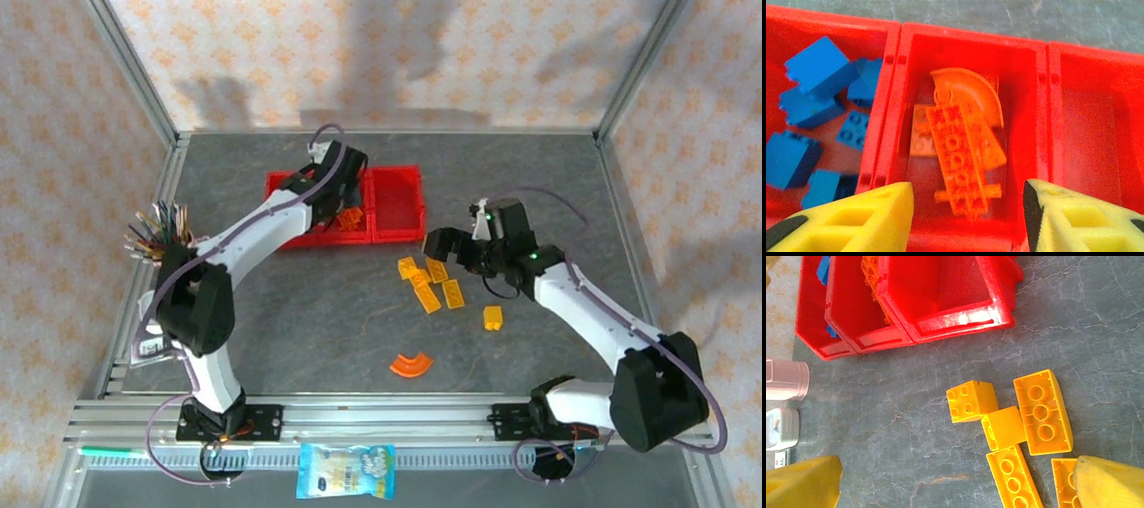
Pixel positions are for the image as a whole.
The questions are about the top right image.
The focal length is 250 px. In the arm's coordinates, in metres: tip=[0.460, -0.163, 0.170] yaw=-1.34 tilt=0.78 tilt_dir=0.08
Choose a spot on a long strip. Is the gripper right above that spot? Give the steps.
Long strip: pixel (960, 161)
Spot straight below the gripper: (946, 188)
Offset right in the picture ≈ 0.012 m
Offset up in the picture ≈ 0.022 m
Picture right, in the arm's axes = (cos(yaw), sin(yaw)) = (cos(-1.34), sin(-1.34)) = (0.229, -0.973)
Picture up, in the arm's axes = (-sin(yaw), cos(yaw)) = (0.973, 0.229)
Move = offset right × picture right + offset up × picture up = 0.012 × (0.229, -0.973) + 0.022 × (0.973, 0.229) = (0.024, -0.007) m
Goal = tip + move = (0.460, -0.163) + (0.024, -0.007) = (0.484, -0.170) m
Distance to move = √(0.024² + (-0.007)²) = 0.025 m
Lined up (within 0.02 m)? 0.025 ≥ 0.02, so no
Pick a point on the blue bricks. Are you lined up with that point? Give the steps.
Blue bricks: pixel (815, 74)
Spot straight below the gripper: (946, 188)
Offset right in the picture ≈ -0.105 m
Offset up in the picture ≈ 0.085 m
Picture right, in the arm's axes = (cos(yaw), sin(yaw)) = (cos(-1.34), sin(-1.34)) = (0.229, -0.973)
Picture up, in the arm's axes = (-sin(yaw), cos(yaw)) = (0.973, 0.229)
Move = offset right × picture right + offset up × picture up = -0.105 × (0.229, -0.973) + 0.085 × (0.973, 0.229) = (0.059, 0.122) m
Goal = tip + move = (0.460, -0.163) + (0.059, 0.122) = (0.519, -0.041) m
Distance to move = √(0.059² + 0.122²) = 0.136 m
Lined up (within 0.02 m)? 0.136 ≥ 0.02, so no
